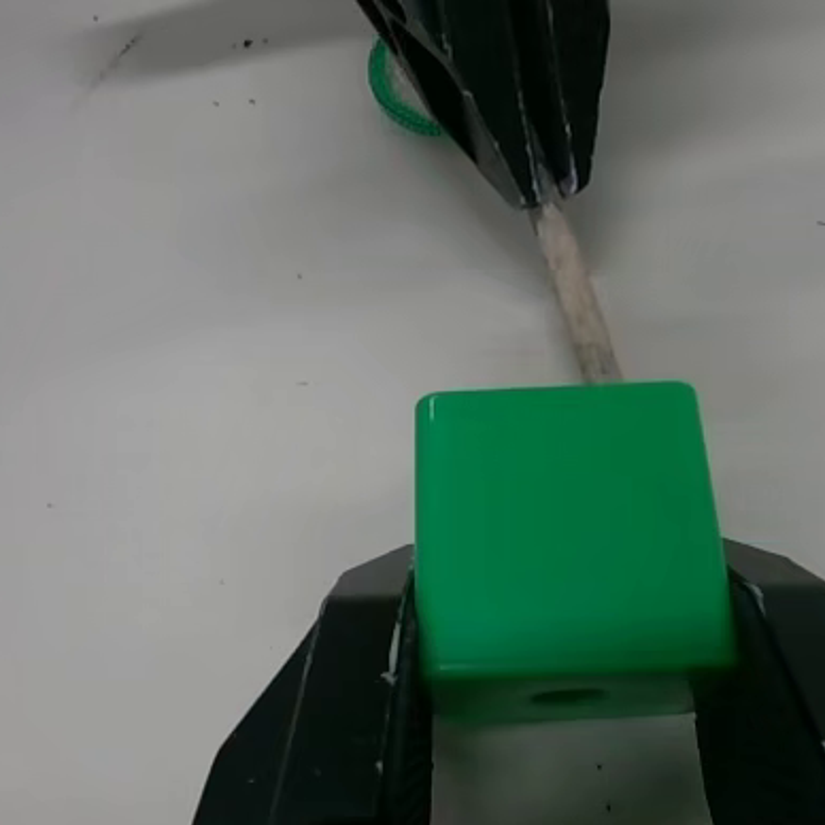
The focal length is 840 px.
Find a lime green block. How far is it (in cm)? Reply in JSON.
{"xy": [570, 558], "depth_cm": 7.5}
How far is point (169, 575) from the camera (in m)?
0.106
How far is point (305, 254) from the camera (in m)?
0.124
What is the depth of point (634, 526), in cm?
7.6
